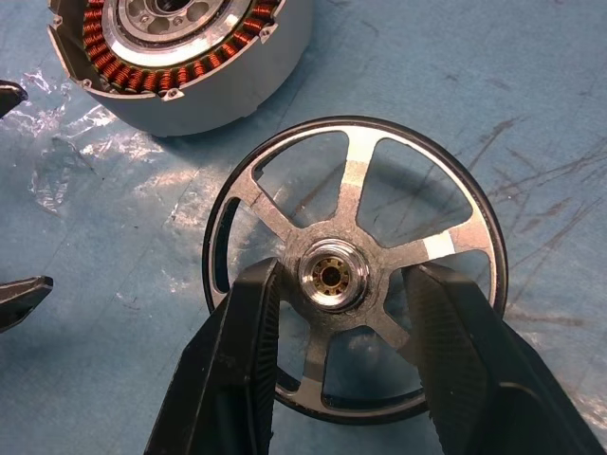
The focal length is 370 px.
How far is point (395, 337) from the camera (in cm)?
9.4
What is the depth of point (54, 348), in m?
0.150
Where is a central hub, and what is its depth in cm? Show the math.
Pixel: (334, 270)
Endpoints: (333, 239), (333, 311)
Size in the image = 311 - 239 = 72 px
Real size ~ 1.8 cm
Depth = focal length * real size / size in the image = 370 * 1.8 / 72 = 9.2 cm
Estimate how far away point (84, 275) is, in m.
0.156
